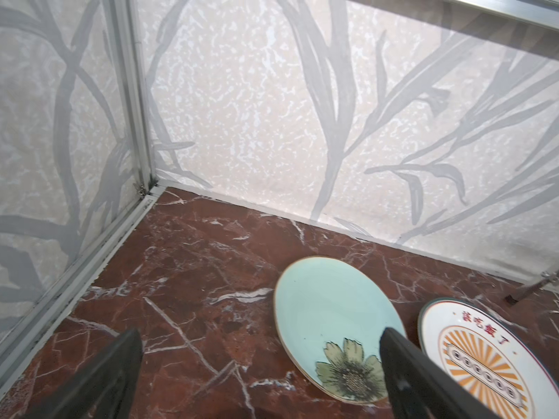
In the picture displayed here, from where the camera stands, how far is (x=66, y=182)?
0.330m

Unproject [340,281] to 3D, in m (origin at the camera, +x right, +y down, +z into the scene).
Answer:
(0.102, 0.115, 0.407)

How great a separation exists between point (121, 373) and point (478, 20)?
495 millimetres

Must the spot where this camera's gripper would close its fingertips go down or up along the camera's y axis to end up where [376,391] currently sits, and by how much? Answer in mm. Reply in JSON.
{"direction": "down", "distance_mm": 159}

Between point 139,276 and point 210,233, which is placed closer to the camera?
point 139,276

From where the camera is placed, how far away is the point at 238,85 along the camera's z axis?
1.311 ft

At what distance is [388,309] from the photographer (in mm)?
387

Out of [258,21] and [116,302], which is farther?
[258,21]

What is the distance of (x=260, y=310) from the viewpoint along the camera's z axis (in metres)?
0.354

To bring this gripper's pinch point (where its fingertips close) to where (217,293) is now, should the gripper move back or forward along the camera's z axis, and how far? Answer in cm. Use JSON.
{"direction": "forward", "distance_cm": 26.0}

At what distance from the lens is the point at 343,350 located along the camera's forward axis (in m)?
0.336

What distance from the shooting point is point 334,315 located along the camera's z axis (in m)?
0.370

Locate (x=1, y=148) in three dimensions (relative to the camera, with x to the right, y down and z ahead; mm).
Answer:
(-308, -63, 238)

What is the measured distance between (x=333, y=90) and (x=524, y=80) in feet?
0.882

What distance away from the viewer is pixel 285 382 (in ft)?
0.973

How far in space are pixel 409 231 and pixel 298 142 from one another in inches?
12.56

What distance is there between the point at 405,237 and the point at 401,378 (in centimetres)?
53.3

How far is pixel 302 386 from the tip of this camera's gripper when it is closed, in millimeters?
260

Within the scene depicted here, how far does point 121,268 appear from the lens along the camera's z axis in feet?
1.121

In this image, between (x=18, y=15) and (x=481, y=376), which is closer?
(x=18, y=15)

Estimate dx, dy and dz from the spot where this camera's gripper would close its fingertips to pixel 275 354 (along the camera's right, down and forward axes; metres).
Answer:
(0.001, 0.131, 0.222)

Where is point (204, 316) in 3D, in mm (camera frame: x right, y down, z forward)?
(-107, 141, 326)

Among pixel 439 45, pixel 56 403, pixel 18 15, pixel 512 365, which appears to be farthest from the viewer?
pixel 512 365

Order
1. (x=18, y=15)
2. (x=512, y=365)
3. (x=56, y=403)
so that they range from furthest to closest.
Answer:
(x=512, y=365), (x=18, y=15), (x=56, y=403)

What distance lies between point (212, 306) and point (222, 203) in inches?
8.51

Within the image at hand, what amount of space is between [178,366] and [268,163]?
0.352 m

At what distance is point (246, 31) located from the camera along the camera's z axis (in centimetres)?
35.4
